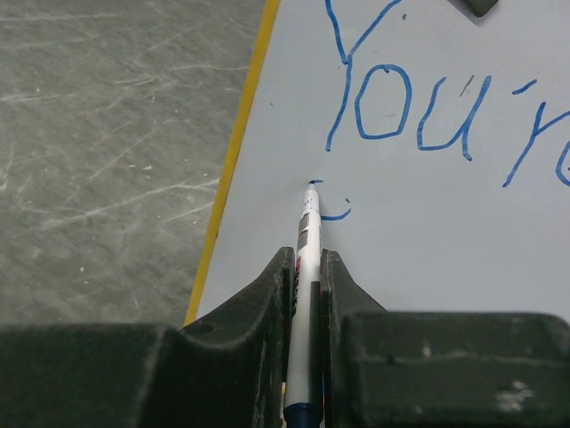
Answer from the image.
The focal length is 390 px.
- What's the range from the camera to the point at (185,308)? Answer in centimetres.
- Roughly 30.3 cm from the viewpoint.
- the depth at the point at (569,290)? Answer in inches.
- Maybe 8.3 in.
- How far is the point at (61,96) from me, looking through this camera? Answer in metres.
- The depth is 0.375 m.
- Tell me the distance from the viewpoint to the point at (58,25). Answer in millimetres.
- Its depth is about 416 mm.
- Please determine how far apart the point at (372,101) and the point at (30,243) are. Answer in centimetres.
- I get 27.0 cm.
